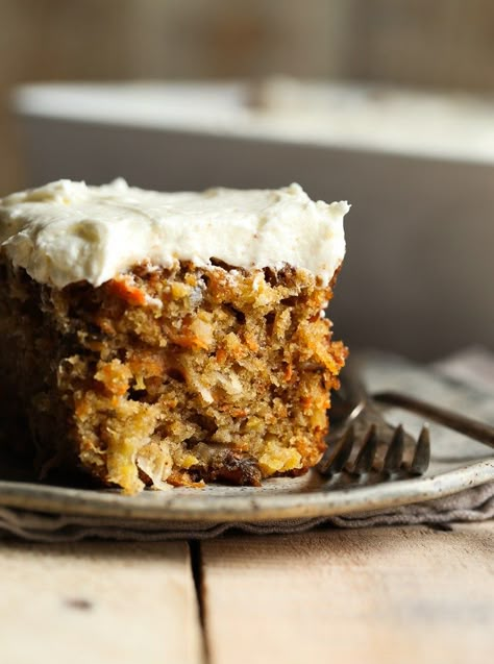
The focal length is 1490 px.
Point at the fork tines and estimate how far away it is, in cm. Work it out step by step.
Position in the image: (376, 452)
Endpoints: (323, 457), (429, 451)
Size in the image = sqrt((429 - 323)^2 + (457 - 451)^2) = 106 px
True size: about 2.5 cm
Depth = focal length * true size / size in the image = 1490 * 2.5 / 106 = 35.1 cm
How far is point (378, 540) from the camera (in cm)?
32.7
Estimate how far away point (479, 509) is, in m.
0.34
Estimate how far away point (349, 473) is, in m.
0.34
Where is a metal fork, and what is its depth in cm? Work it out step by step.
Position in the image: (369, 437)
Endpoints: (331, 400), (413, 475)
Size in the image = sqrt((413 - 331)^2 + (475 - 400)^2) = 111 px
True size: about 2.6 cm
Depth = focal length * true size / size in the image = 1490 * 2.6 / 111 = 34.9 cm
